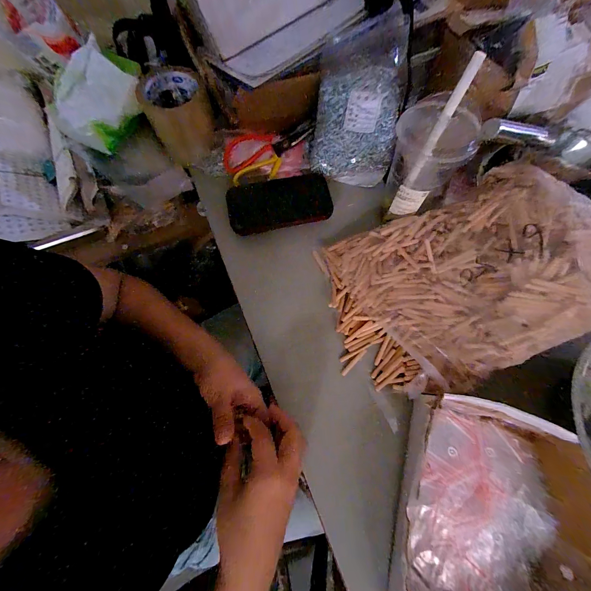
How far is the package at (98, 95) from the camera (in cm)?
39.0
